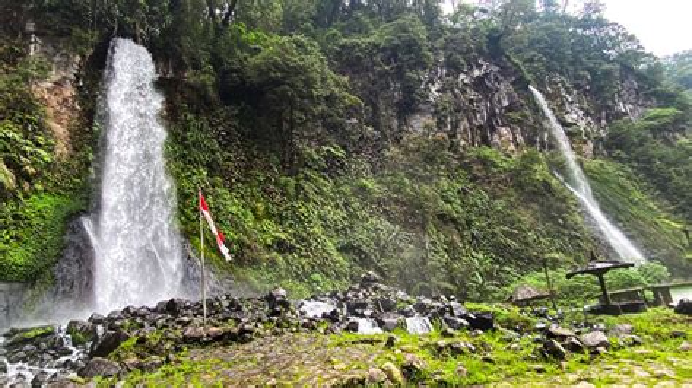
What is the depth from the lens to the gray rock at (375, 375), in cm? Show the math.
Edge pixels: (366, 376), (387, 376)
Real span across the view: about 22.2 cm
Span in the image = 387 - 366 = 21 px
Focal length: about 440 px
Depth = focal length * real span / span in the image = 440 * 22.2 / 21 = 465.1 cm
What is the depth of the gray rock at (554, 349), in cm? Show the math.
Edge pixels: (545, 341), (564, 359)
Real span across the view: about 33.3 cm
Span in the image = sqrt((564 - 545)^2 + (359 - 341)^2) = 26 px
Depth = focal length * real span / span in the image = 440 * 33.3 / 26 = 563.5 cm
